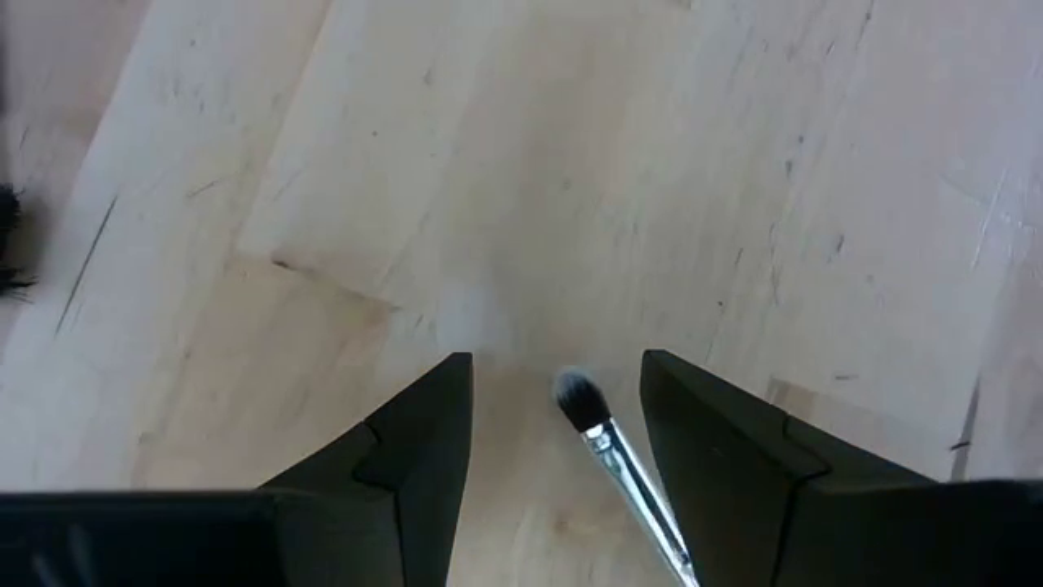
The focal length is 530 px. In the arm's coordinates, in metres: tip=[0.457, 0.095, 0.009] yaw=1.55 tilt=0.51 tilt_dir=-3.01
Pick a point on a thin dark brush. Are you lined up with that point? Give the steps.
Thin dark brush: pixel (577, 393)
Going straight down, the gripper lands at: (571, 378)
Offset right in the image ≈ 0.001 m
Offset up in the image ≈ -0.003 m
Image right, in the arm's axes = (cos(yaw), sin(yaw)) = (cos(1.55), sin(1.55)) = (0.021, 1.000)
Image up, in the arm's axes = (-sin(yaw), cos(yaw)) = (-1.000, 0.021)
Move = offset right × image right + offset up × image up = 0.001 × (0.021, 1.000) + (-0.003) × (-1.000, 0.021) = (0.003, 0.001) m
New position = tip + move = (0.457, 0.095) + (0.003, 0.001) = (0.460, 0.096) m
Distance to move = √(0.003² + 0.001²) = 0.003 m
Lined up (within 0.02 m)? 0.003 < 0.02, so yes
